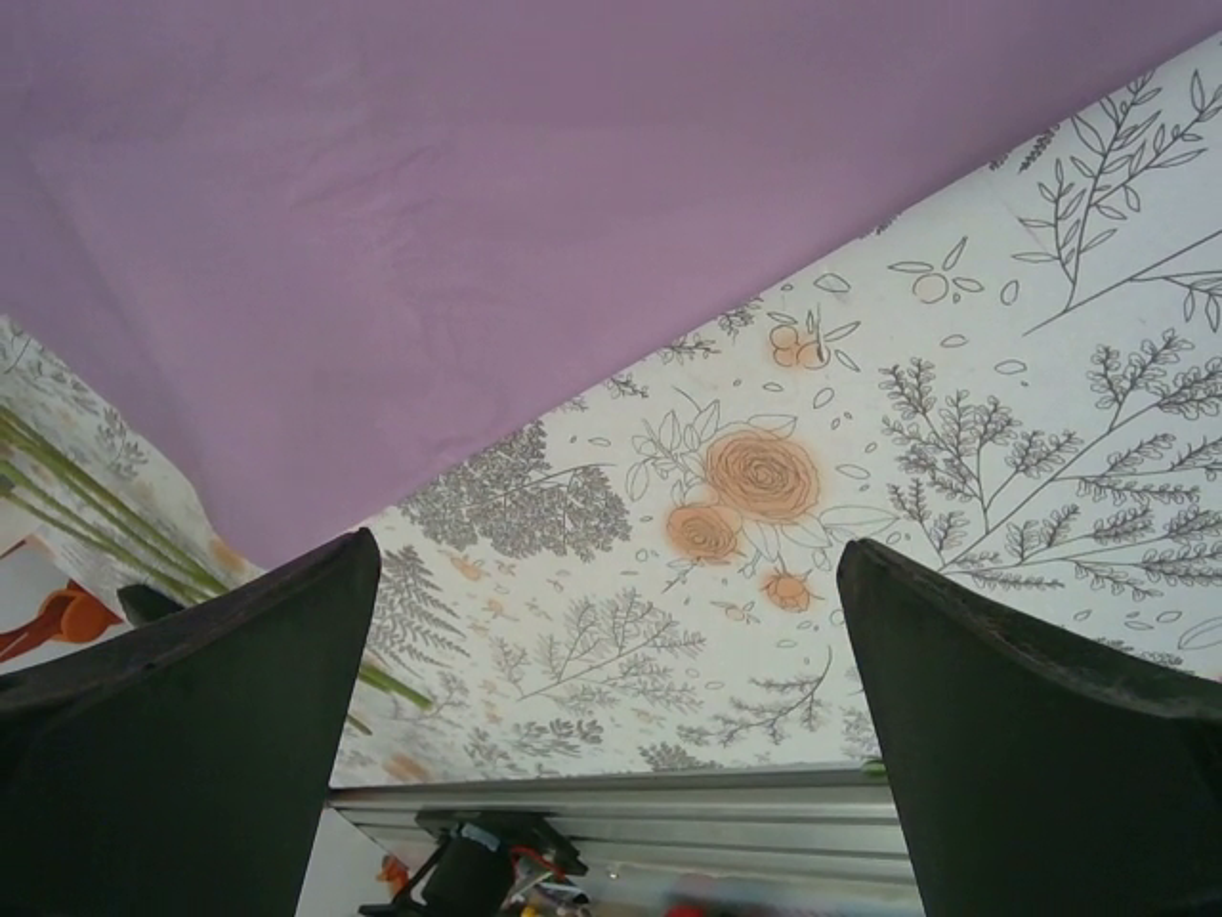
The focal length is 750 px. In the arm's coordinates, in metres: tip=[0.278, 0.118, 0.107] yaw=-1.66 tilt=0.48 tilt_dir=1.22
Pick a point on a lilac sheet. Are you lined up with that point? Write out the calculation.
Lilac sheet: pixel (329, 237)
Where the gripper would land: (762, 319)
Error right in the image ≈ -0.157 m
Error up in the image ≈ -0.008 m, after correcting for the viewing angle (in raw pixels, the point is above the landing spot)
Image right, in the arm's axes = (cos(yaw), sin(yaw)) = (cos(-1.66), sin(-1.66)) = (-0.089, -0.996)
Image up, in the arm's axes = (-sin(yaw), cos(yaw)) = (0.996, -0.089)
Move = error right × image right + error up × image up = -0.157 × (-0.089, -0.996) + (-0.008) × (0.996, -0.089) = (0.006, 0.157) m
Goal = tip + move = (0.278, 0.118) + (0.006, 0.157) = (0.284, 0.275) m
Length of the move = √(0.006² + 0.157²) = 0.157 m
Lined up (within 0.02 m)? 0.157 ≥ 0.02, so no
